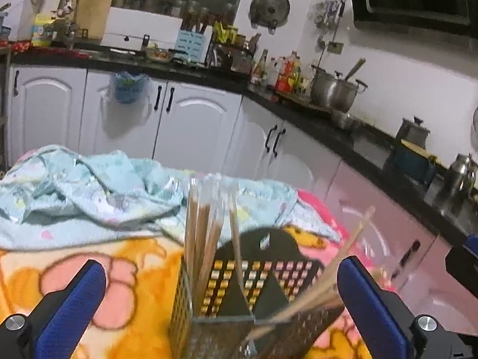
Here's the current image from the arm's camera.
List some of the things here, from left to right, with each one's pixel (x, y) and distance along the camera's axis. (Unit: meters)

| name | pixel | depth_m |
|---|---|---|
| stainless steel pot | [328, 90] | 1.189 |
| metal kettle | [414, 132] | 0.932 |

